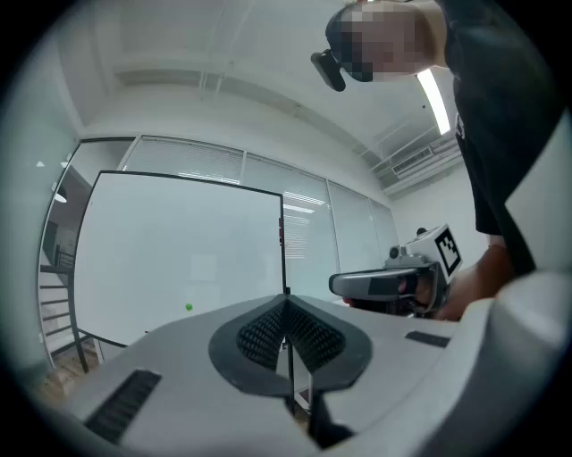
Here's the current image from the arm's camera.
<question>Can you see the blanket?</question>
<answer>No</answer>
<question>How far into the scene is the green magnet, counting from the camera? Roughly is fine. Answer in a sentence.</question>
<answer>The camera is 0.5 m from the green magnet.</answer>
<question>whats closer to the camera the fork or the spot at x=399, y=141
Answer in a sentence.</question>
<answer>No fork in view, so I can't say.</answer>
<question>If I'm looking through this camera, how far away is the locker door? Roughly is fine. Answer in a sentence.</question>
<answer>No locker door in view, so I can't say.</answer>
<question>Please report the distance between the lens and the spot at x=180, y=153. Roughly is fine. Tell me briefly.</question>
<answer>Looks like 0.9 m.</answer>
